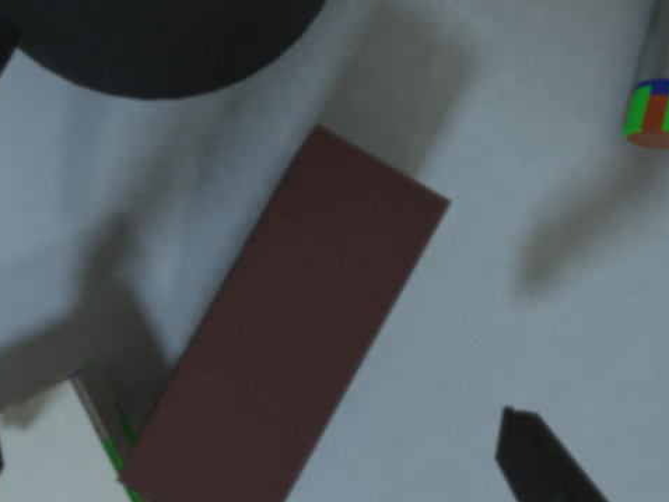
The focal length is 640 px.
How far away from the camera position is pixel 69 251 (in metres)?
0.106

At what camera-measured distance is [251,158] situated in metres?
0.111

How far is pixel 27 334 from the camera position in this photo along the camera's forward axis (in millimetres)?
104

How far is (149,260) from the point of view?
108 millimetres

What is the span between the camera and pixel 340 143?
85 mm

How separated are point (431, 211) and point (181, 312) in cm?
4.8

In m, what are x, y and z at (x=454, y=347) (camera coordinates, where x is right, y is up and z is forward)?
(0.021, -0.017, 0.117)

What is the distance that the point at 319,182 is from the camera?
85 mm

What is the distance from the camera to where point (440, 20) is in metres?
0.117

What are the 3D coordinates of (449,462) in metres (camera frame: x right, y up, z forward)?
(0.020, -0.038, 0.117)

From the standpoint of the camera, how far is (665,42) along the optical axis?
0.377ft

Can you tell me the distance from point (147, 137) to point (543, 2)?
7.5cm
